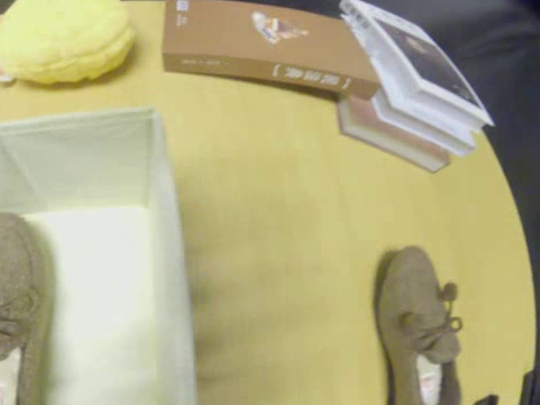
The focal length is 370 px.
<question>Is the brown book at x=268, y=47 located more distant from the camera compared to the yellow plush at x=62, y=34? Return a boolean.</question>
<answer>True</answer>
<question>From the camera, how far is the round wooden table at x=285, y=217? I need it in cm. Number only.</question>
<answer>40.3</answer>
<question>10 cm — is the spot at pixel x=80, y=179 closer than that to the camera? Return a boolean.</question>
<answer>False</answer>
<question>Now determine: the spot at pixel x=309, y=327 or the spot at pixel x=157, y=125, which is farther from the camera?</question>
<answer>spot at pixel x=309, y=327</answer>
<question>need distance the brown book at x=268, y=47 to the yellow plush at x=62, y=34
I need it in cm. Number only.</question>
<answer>24.0</answer>
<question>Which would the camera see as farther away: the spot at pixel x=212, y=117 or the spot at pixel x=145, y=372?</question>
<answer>spot at pixel x=212, y=117</answer>
